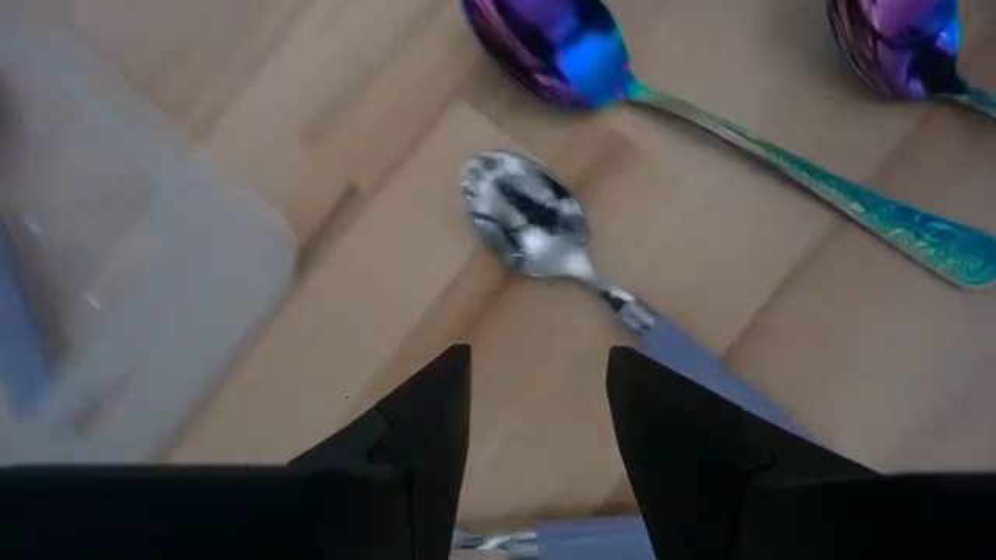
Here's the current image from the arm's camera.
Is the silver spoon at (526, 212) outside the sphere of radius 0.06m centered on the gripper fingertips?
yes
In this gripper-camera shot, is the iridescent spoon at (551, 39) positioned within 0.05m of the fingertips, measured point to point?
no
